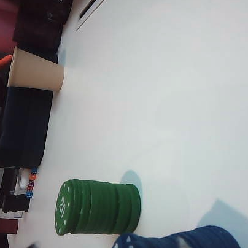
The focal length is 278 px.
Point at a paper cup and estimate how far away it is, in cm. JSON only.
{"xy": [37, 73], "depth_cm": 51.6}
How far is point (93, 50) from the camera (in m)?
0.393
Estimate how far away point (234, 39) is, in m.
0.155
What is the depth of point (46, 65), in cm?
52.6
